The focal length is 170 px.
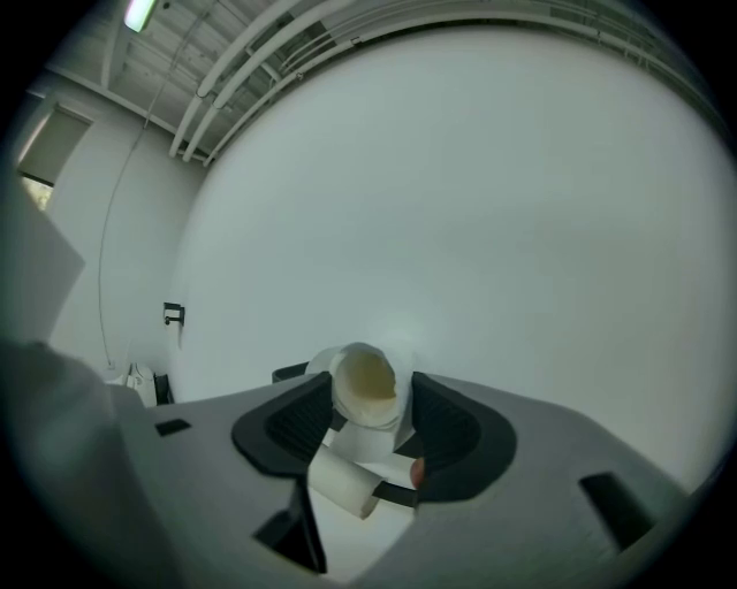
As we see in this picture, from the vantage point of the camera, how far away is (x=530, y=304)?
138 millimetres

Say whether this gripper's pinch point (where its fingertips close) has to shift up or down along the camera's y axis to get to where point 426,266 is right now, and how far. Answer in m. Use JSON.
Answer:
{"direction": "up", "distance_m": 0.080}

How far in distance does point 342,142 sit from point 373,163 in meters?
0.13

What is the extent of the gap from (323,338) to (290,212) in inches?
10.20

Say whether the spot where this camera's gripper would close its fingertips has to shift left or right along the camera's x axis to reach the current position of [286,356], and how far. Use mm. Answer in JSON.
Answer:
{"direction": "left", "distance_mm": 129}

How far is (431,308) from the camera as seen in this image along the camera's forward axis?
7.16 inches

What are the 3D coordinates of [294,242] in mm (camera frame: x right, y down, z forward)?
(-135, -87, 294)

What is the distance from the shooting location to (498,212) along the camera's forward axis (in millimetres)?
163

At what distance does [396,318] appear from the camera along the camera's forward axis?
0.20 meters

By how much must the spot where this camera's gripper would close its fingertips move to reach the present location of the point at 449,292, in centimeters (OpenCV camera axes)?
(9.4, -5.0, 7.0)

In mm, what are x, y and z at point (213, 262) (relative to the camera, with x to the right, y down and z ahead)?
(-550, -98, 491)

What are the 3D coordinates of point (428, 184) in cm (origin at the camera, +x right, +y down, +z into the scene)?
(8.0, -14.1, 20.4)

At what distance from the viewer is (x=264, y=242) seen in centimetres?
34.3

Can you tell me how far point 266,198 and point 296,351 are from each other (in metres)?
0.39

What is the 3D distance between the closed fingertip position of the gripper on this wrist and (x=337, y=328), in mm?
125

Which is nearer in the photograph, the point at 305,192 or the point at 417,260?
the point at 417,260

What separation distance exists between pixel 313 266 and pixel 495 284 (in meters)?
0.24

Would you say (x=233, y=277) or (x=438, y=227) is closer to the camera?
(x=438, y=227)

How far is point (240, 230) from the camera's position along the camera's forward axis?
420mm

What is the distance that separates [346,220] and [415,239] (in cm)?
11.3

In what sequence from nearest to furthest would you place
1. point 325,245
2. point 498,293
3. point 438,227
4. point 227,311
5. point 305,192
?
1. point 498,293
2. point 438,227
3. point 325,245
4. point 305,192
5. point 227,311

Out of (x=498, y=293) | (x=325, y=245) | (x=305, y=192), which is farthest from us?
(x=305, y=192)

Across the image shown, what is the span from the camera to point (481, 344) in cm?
15.4

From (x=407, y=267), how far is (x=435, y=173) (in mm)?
141

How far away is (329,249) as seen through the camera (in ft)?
0.84

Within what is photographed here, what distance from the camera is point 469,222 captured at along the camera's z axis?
0.18m

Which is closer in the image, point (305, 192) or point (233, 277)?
point (305, 192)
